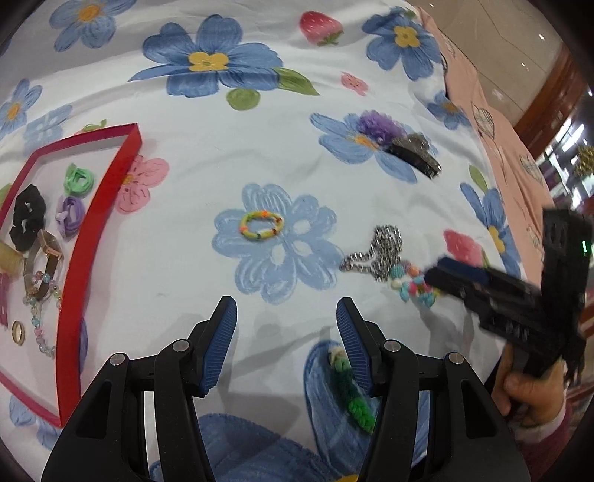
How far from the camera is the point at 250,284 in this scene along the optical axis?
16.5 centimetres

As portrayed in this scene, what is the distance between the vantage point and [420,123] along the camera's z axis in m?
0.433

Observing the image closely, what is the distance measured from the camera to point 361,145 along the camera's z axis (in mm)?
274

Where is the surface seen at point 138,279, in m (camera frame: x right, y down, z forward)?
(-0.112, 0.026, 0.145)

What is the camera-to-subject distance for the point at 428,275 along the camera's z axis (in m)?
0.163

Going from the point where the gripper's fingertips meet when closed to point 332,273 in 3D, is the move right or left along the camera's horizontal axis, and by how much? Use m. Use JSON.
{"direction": "right", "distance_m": 0.038}

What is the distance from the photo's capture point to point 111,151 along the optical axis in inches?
7.65

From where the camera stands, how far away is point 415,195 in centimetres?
25.7

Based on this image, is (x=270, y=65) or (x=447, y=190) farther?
(x=270, y=65)

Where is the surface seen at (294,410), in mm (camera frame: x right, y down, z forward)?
(5, 102, 113)

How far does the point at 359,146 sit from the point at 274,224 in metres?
0.170

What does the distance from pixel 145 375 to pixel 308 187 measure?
205 mm

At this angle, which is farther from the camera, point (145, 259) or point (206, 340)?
point (145, 259)

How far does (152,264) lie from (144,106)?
0.241 m

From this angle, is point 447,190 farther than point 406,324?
Yes

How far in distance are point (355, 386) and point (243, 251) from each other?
5.10 inches

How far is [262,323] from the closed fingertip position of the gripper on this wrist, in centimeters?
3.4

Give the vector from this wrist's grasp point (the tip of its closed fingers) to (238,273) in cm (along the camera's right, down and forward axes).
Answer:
(-3.5, -1.3, 3.7)

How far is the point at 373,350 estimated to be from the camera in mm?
74

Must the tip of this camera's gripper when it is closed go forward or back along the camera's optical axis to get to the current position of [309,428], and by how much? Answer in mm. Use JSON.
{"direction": "back", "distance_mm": 24}

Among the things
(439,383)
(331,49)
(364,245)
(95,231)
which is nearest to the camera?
(439,383)

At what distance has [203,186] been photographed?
0.196m

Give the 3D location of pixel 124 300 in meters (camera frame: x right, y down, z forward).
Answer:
(-0.119, 0.041, 0.135)

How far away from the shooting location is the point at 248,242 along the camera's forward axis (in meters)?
0.182

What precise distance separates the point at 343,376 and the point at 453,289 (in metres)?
0.108

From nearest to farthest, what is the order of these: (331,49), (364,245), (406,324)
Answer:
1. (406,324)
2. (364,245)
3. (331,49)

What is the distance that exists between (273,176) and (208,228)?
0.083 metres
